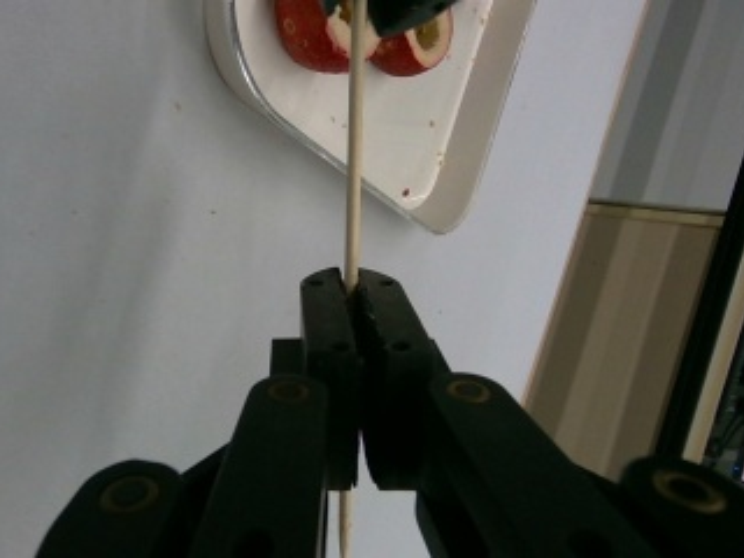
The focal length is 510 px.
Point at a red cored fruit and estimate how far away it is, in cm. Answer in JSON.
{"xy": [410, 52], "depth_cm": 16.0}
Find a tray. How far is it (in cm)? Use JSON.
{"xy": [431, 110], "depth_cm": 21.1}
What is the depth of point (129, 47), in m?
0.116
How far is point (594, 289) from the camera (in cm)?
131.0
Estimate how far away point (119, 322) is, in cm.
13.0
